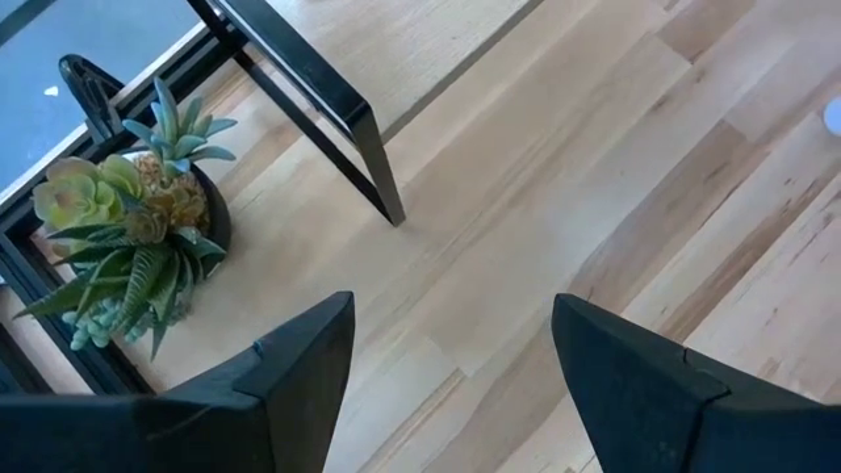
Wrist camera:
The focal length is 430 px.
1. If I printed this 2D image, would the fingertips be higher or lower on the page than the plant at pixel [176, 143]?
lower
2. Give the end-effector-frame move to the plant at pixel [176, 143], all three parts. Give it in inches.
6.3 inches left, then 0.9 inches up, then 6.4 inches forward
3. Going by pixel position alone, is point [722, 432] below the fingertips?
yes
